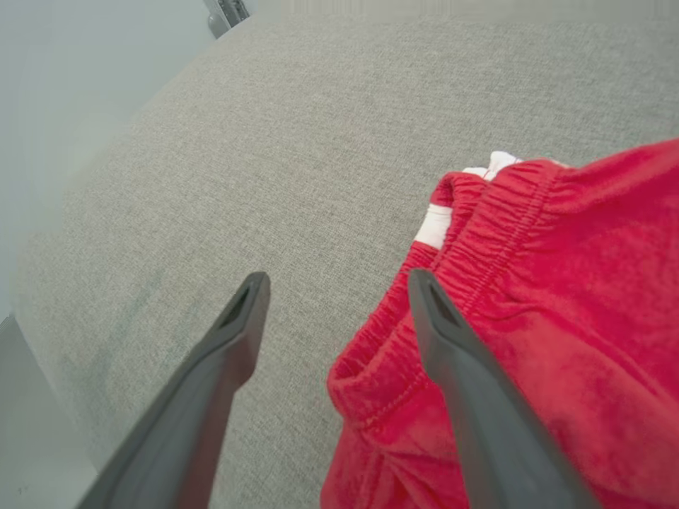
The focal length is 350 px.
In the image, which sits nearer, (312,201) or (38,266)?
(312,201)

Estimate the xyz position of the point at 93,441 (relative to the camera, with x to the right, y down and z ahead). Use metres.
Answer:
(-0.148, 0.113, 0.199)

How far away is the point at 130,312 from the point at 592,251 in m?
0.254

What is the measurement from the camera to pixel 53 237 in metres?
0.320

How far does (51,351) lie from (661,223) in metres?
0.352

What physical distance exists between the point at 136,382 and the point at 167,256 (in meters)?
0.084

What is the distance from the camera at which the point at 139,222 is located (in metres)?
0.272

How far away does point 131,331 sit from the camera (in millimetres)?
221

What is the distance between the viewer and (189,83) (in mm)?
387

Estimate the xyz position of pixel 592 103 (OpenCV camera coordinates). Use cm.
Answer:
(13.5, -8.1, 18.7)

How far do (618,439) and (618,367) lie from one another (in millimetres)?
16

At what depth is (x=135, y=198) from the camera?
11.50 inches

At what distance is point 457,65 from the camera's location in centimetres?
23.9

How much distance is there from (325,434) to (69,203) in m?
0.357

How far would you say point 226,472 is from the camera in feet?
0.529

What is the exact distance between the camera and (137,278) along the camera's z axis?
241 mm

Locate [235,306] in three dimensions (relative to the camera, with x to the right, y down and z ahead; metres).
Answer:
(-0.027, 0.014, 0.091)

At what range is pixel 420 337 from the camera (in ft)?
0.301

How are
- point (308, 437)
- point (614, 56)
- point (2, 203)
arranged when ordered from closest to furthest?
point (308, 437) → point (614, 56) → point (2, 203)

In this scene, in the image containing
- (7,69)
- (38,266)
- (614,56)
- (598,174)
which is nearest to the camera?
(598,174)

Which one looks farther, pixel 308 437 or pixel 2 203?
pixel 2 203

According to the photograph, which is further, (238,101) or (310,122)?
(238,101)

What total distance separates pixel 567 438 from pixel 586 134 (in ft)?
0.514
